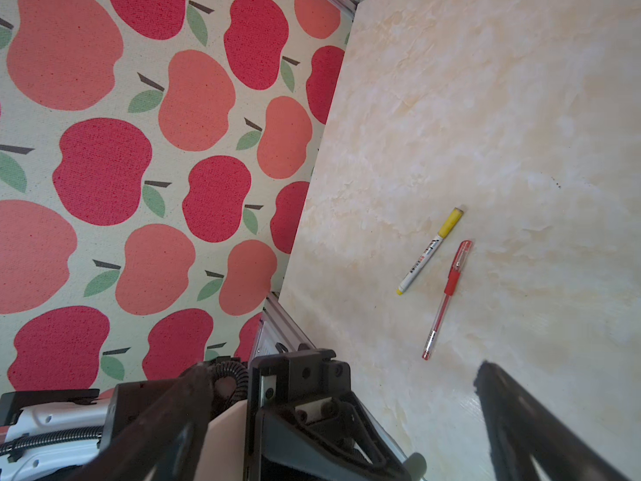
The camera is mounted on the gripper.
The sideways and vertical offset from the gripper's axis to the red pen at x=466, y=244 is 15.4 cm to the right and 10.6 cm down.
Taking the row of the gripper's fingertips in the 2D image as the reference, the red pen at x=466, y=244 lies above it.
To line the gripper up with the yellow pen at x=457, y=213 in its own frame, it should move 14.9 cm to the right and 8.1 cm down.
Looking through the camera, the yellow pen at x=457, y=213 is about 37.3 cm away.
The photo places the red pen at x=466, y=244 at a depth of 35.8 cm.
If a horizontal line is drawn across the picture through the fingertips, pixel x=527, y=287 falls above it.
